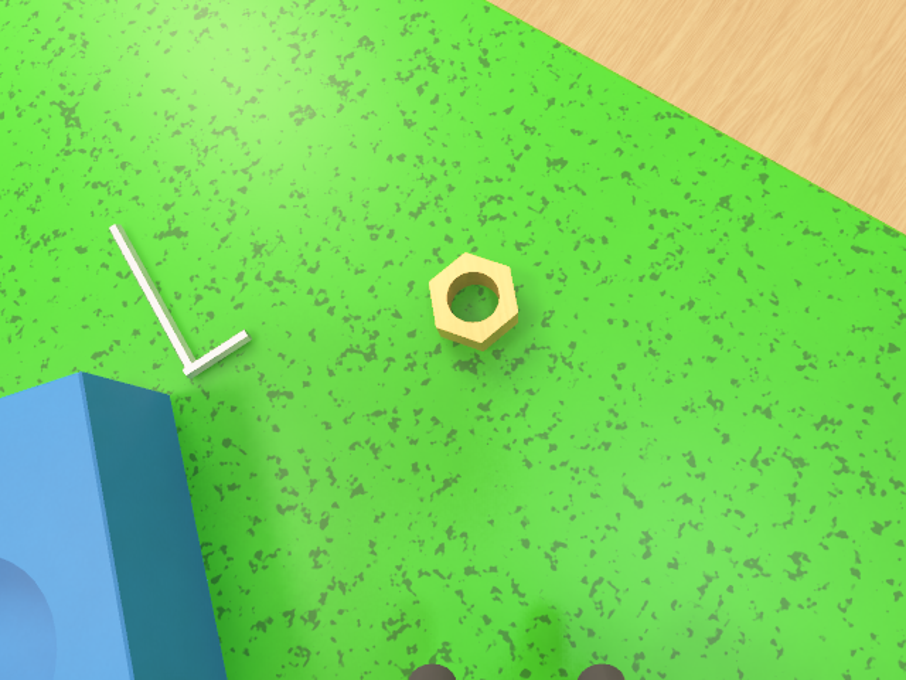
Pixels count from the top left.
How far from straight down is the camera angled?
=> 14 degrees
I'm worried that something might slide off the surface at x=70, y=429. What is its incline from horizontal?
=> 0 degrees
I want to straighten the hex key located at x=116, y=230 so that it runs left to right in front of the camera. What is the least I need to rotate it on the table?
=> 57 degrees
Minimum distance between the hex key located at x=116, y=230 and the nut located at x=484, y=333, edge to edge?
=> 0.05 m
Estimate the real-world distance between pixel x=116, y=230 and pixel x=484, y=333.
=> 0.10 m
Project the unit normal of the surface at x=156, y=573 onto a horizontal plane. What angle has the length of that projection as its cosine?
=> 0 degrees
